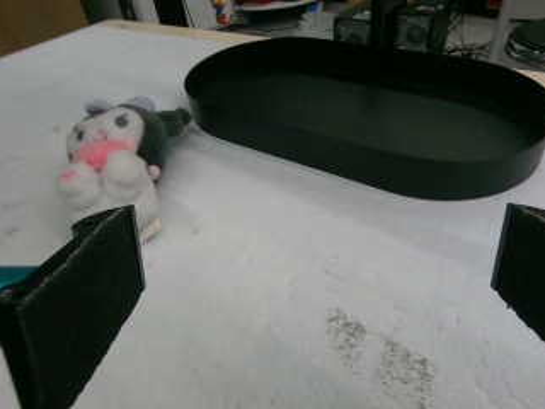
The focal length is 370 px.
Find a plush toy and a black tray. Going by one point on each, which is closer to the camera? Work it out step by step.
Plush toy: pixel (118, 140), depth ≈ 22.6 cm
Black tray: pixel (424, 123), depth ≈ 29.0 cm
Comparison: 22.6 < 29.0
Closer: plush toy
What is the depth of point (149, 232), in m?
0.222
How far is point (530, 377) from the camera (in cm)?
14.5
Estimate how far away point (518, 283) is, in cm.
8.0
